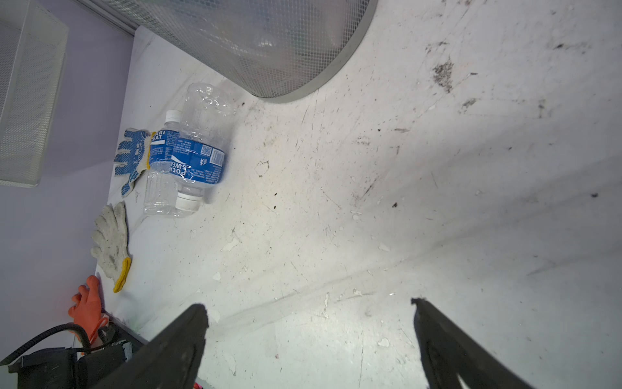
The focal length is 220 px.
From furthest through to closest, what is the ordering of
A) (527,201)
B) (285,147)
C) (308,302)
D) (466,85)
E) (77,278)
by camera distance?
(77,278) → (285,147) → (308,302) → (466,85) → (527,201)

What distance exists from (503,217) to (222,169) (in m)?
0.329

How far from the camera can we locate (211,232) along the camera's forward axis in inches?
12.83

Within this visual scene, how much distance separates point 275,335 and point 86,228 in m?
0.628

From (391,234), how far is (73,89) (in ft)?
2.653

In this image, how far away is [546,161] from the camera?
149 millimetres

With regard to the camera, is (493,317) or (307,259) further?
(307,259)

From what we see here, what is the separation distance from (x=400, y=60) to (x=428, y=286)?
0.636 feet

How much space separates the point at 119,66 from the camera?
63.5 centimetres

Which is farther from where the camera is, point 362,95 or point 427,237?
point 362,95

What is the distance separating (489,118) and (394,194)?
0.089 m

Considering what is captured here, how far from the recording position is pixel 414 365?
0.562 feet

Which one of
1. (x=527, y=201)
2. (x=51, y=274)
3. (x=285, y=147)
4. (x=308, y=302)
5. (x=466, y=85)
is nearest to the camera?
(x=527, y=201)

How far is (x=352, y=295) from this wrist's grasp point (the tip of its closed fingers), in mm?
126

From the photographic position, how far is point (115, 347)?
36.9 cm

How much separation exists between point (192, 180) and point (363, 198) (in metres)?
0.222

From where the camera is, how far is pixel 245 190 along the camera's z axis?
0.301 meters

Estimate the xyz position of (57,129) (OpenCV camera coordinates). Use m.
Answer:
(-0.609, -0.134, 0.532)

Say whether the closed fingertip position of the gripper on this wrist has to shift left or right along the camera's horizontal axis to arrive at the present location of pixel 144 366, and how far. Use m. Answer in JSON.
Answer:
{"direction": "left", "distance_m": 0.046}

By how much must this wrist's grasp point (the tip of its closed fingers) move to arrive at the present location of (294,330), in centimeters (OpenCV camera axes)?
(-1.2, 9.0, 13.6)

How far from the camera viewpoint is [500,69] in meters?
0.170

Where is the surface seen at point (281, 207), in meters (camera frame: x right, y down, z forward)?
(-0.032, 0.022, 0.264)

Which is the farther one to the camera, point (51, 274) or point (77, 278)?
point (77, 278)

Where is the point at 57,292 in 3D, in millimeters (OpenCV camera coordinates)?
(-601, 237, 526)

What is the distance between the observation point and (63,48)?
457 millimetres

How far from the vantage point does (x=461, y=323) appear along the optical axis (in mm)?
160

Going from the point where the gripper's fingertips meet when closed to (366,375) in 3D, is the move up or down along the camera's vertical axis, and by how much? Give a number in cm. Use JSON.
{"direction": "down", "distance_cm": 10.1}
